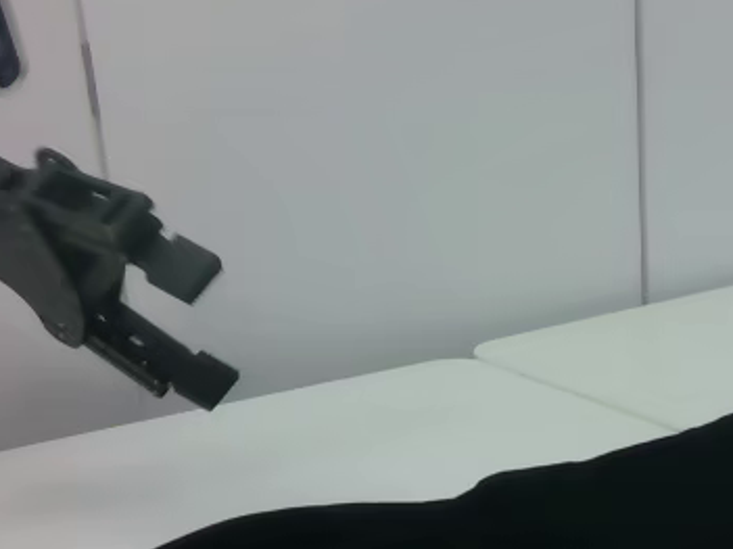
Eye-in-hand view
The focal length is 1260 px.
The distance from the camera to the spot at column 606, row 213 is 963 mm.
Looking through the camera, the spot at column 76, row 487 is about 685 mm away.
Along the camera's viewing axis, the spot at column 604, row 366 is 811 mm out.
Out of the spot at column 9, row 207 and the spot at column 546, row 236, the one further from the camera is the spot at column 546, row 236.
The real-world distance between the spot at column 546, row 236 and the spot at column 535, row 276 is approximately 31 mm.
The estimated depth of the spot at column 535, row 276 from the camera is 947 mm.
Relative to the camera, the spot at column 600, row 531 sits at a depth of 545 mm.
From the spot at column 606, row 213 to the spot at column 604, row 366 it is 187 mm.
